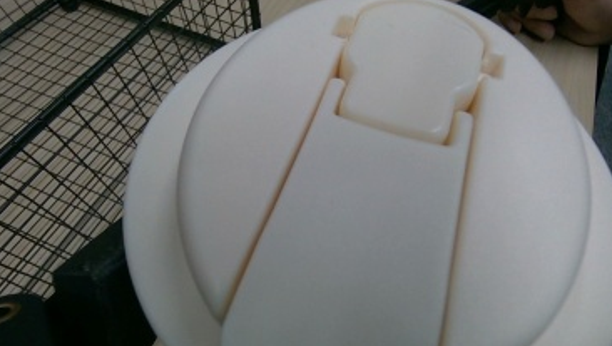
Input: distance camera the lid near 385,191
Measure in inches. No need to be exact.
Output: The lid near 385,191 lies at roughly 2 inches from the camera.
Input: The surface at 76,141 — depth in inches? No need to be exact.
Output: The photo places the surface at 76,141 at a depth of 10 inches.
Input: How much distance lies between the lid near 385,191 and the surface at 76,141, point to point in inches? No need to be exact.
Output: The actual distance between the lid near 385,191 and the surface at 76,141 is close to 11 inches.
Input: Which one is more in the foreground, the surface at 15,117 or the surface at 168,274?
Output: When the surface at 15,117 and the surface at 168,274 are compared by distance to the camera, the closer is the surface at 168,274.
